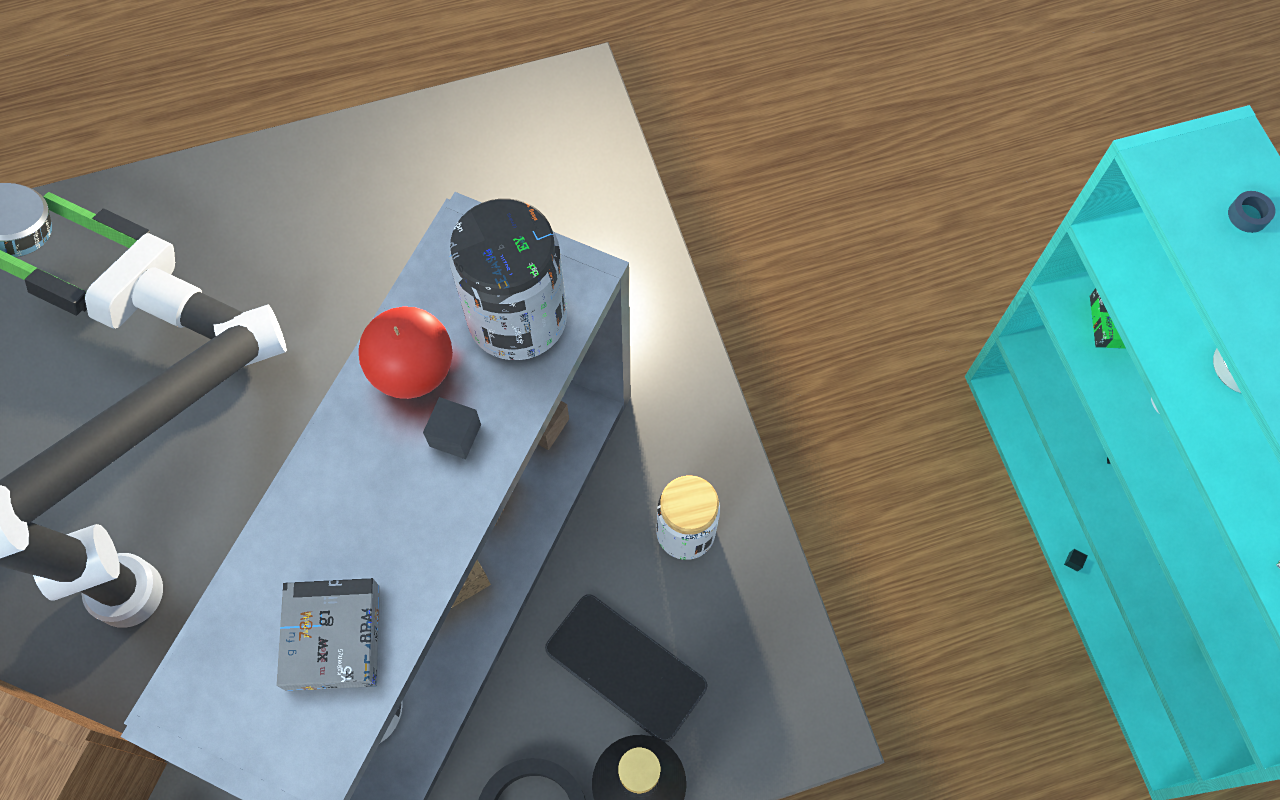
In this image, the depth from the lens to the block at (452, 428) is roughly 91.0 cm.
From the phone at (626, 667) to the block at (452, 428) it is 36.7 cm.
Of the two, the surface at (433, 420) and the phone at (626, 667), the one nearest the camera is the surface at (433, 420).
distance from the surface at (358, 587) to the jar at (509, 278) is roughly 25.4 cm
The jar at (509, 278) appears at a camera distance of 85.5 cm.
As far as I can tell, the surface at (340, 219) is 136.0 cm from the camera.
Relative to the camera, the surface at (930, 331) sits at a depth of 222.2 cm.
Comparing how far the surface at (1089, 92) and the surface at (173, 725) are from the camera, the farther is the surface at (1089, 92).
